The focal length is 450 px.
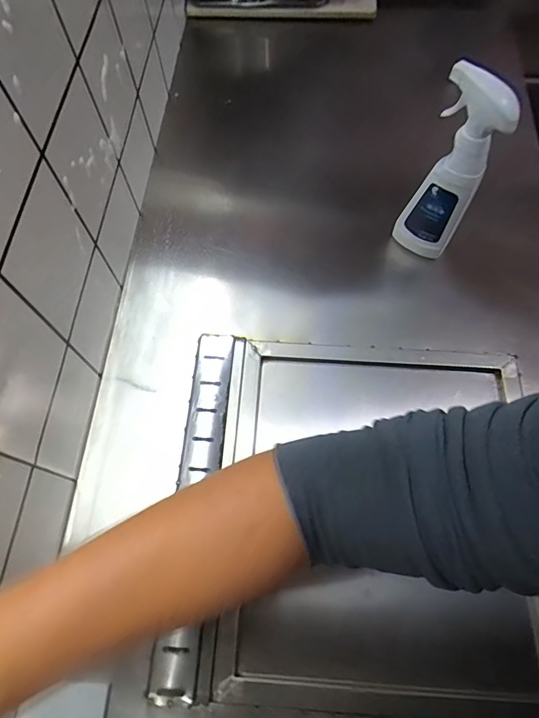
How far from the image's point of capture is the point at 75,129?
1.895 feet

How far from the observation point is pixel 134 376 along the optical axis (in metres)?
0.68

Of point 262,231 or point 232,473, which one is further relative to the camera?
point 262,231

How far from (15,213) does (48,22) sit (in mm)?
243

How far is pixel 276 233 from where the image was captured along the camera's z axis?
4.714ft

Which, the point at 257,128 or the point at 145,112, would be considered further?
the point at 257,128

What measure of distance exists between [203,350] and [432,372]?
14.25 inches

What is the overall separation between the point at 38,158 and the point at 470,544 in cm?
54.9

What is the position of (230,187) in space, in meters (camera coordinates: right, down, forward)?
(-0.115, -0.506, 1.324)

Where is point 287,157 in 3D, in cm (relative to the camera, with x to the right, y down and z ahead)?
(4.6, -52.0, 115.8)

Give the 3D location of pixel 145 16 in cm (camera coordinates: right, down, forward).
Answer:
(-23.3, -64.6, 84.9)

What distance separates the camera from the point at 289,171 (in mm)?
1206

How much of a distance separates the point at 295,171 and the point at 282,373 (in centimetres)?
70.8

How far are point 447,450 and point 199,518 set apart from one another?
0.17 meters

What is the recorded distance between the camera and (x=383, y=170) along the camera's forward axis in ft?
3.32

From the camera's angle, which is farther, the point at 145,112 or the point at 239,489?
the point at 145,112

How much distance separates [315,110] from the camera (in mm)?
1011

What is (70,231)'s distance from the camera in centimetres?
58.3

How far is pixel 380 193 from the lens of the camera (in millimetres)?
1099

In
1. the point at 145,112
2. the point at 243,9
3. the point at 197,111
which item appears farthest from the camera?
the point at 197,111

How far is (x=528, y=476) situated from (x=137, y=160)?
31.13 inches

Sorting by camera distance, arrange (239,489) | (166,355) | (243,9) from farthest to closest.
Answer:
(243,9) > (166,355) > (239,489)

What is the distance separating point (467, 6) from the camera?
1.22 metres
